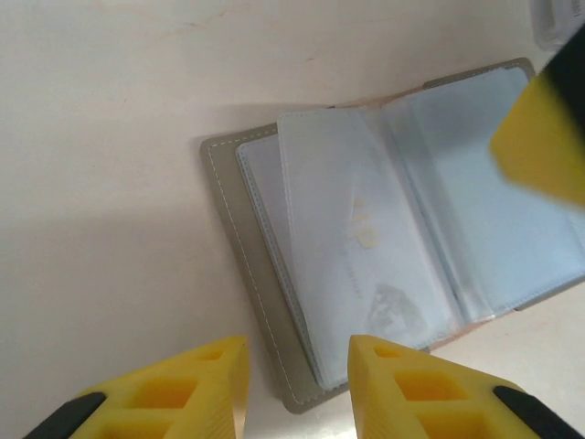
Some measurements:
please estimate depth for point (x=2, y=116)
133 millimeters
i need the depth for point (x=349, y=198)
143 millimeters
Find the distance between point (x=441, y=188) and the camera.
147 millimeters
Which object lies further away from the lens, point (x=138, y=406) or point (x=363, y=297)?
Point (x=363, y=297)
